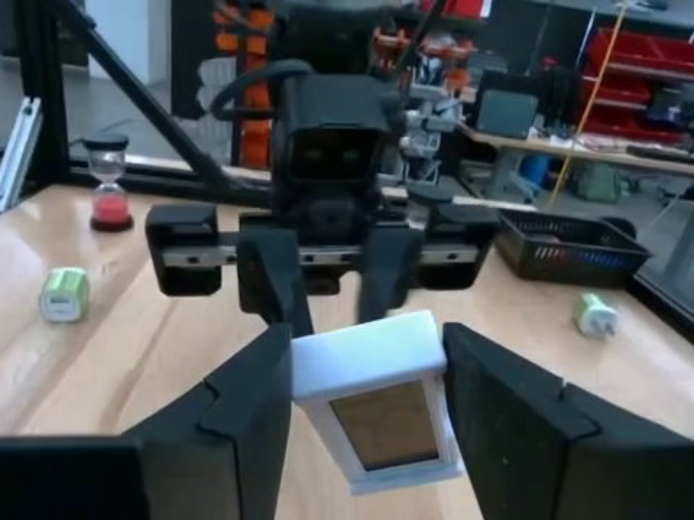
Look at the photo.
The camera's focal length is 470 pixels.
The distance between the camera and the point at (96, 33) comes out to 0.52 m.
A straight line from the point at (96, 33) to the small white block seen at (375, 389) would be 0.59 m long.
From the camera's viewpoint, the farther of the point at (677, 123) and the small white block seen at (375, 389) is the point at (677, 123).
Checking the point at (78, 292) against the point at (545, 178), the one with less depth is the point at (78, 292).
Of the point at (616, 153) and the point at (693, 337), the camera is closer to the point at (693, 337).
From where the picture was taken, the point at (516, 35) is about 4.23 m away.
